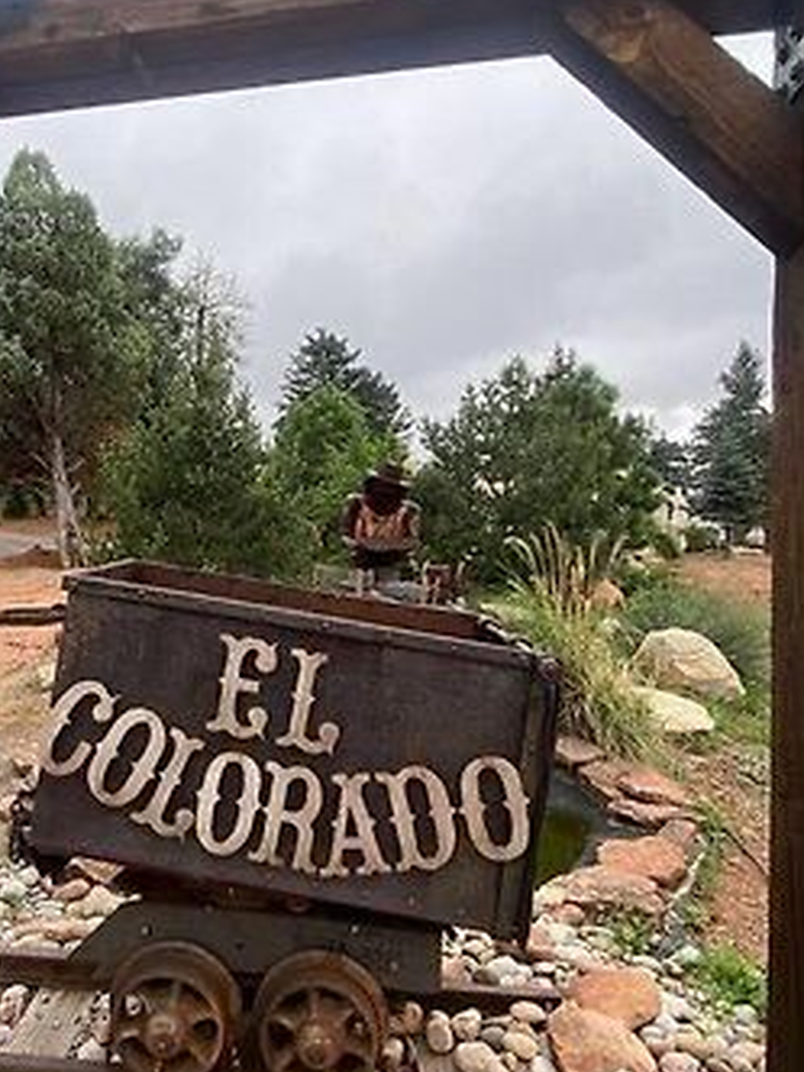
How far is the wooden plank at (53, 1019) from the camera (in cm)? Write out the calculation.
Opposite edges: (2, 1049), (92, 995)
Physical size ~ 22.3 cm
Size in pixels = sqrt((92 - 2)**2 + (1049 - 995)**2) = 105 px
Focal length ~ 900 px
Depth = focal length * physical size / size in pixels = 900 * 22.3 / 105 = 191.1 cm
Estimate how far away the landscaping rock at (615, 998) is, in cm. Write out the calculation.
Opposite edges: (578, 977), (659, 1013)
Physical size ~ 20.3 cm
Size in pixels = sqrt((659 - 578)**2 + (1013 - 977)**2) = 89 px
Depth = focal length * physical size / size in pixels = 900 * 20.3 / 89 = 205.3 cm
